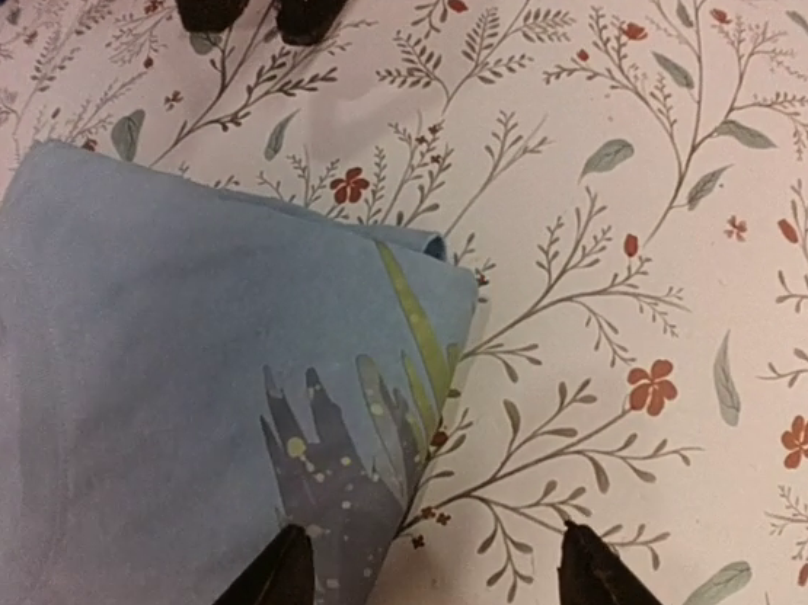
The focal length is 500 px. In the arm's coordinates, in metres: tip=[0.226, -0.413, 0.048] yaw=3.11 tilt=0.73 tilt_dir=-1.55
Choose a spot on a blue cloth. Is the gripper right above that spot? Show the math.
Blue cloth: at (211, 370)
Where the gripper would land: (445, 516)
Error right in the picture ≈ -0.065 m
Error up in the picture ≈ 0.041 m
Picture right, in the arm's axes = (cos(yaw), sin(yaw)) = (cos(3.11), sin(3.11)) = (-1.000, 0.032)
Picture up, in the arm's axes = (-sin(yaw), cos(yaw)) = (-0.032, -1.000)
Move = error right · picture right + error up · picture up = -0.065 · (-1.000, 0.032) + 0.041 · (-0.032, -1.000) = (0.064, -0.043) m
New position = tip + move = (0.226, -0.413) + (0.064, -0.043) = (0.290, -0.456) m
Length of the move = √(0.064² + (-0.043)²) = 0.077 m
Lined up (within 0.02 m)? 0.077 ≥ 0.02, so no
